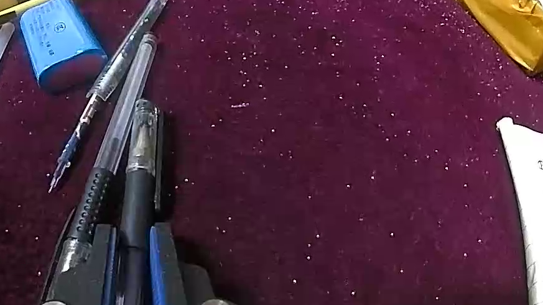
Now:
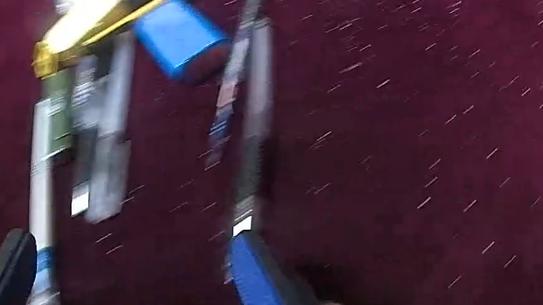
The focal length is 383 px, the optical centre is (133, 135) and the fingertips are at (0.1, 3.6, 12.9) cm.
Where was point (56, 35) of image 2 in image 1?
out of view
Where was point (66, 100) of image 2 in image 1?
out of view
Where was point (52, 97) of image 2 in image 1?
out of view
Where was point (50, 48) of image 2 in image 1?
out of view
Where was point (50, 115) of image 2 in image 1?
out of view
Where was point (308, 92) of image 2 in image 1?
[179, 125]
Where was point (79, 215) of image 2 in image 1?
out of view
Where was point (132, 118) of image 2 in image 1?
out of view
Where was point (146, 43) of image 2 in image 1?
[22, 40]
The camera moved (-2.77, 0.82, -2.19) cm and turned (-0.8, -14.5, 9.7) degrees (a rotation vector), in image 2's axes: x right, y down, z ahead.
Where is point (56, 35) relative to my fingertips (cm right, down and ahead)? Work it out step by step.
In image 1: out of view, so can't triangulate
Depth by eye ≈ 29.8 cm
Right of the camera ≈ -6.2 cm
Down from the camera ≈ -8.1 cm
Offset = (right, down, depth) - fingertips = (-6.2, -8.1, 29.8) - (0.1, 3.6, 12.9) = (-6.3, -11.7, 16.9) cm
Between the fingers? no
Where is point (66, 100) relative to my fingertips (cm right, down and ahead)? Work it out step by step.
In image 1: out of view, so can't triangulate
Depth by eye ≈ 25.2 cm
Right of the camera = (x - centre x) · depth / focal length = (66 - 133) · 25.2 / 383 = -4.4 cm
Down from the camera = (y - centre y) · depth / focal length = (100 - 135) · 25.2 / 383 = -2.3 cm
Offset = (right, down, depth) - fingertips = (-4.4, -2.3, 25.2) - (0.1, 3.6, 12.9) = (-4.5, -5.9, 12.3) cm
Between the fingers? no
